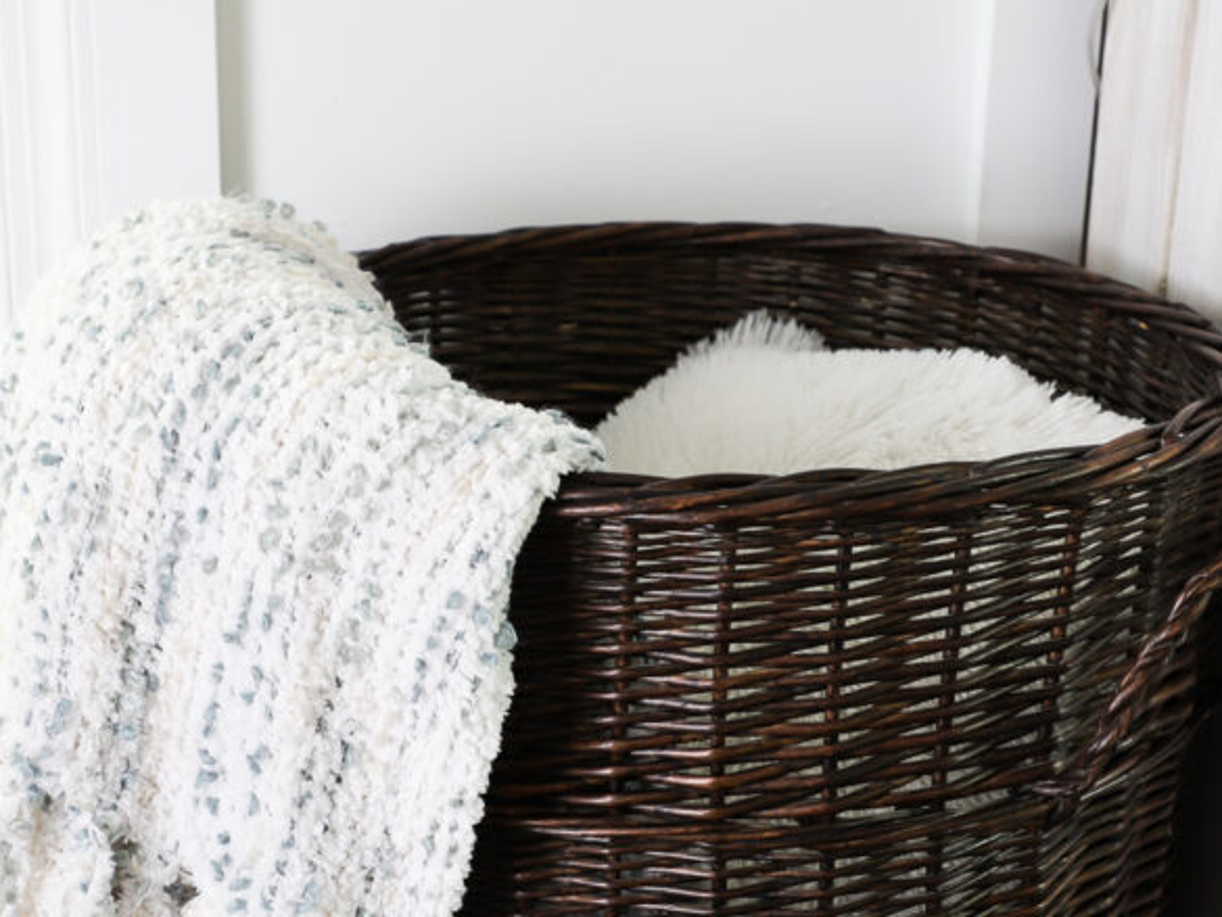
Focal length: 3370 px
the basket handle @ x=1183, y=629 range from camera: 5.2 ft
the basket rim @ x=888, y=483 depth value: 4.9 ft
